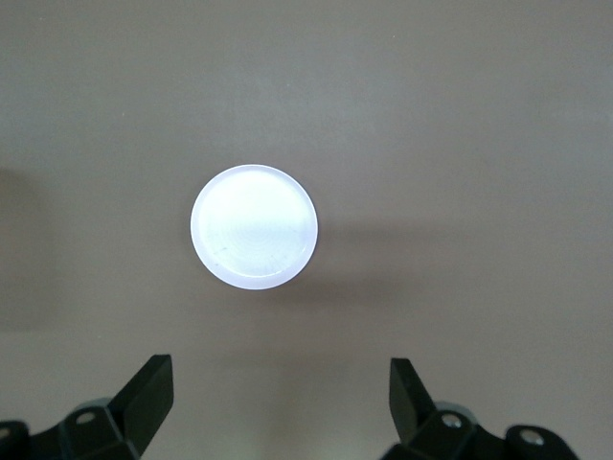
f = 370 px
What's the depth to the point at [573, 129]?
0.532 meters.

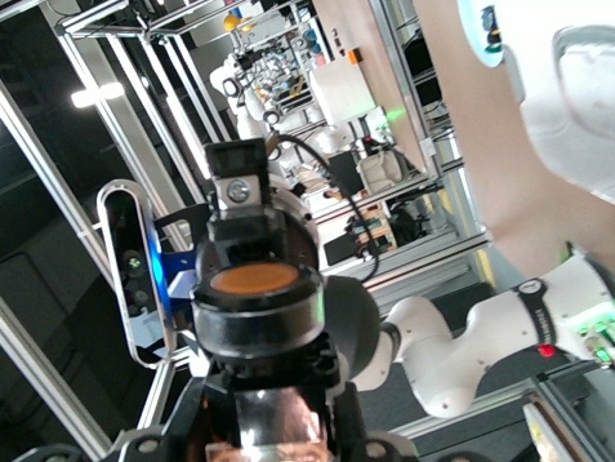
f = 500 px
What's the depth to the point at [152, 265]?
0.368 meters.

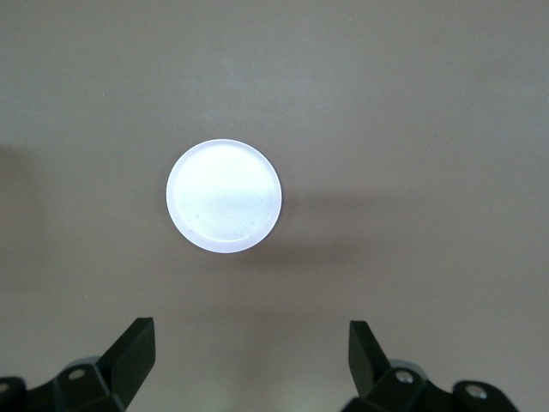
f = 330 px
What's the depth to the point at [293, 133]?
0.530 meters.

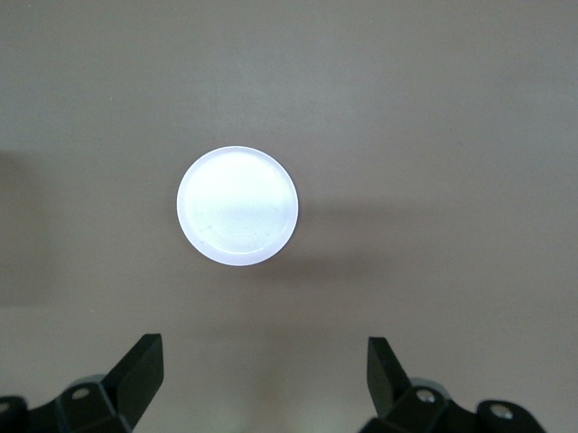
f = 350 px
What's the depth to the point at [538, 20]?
0.496 meters.

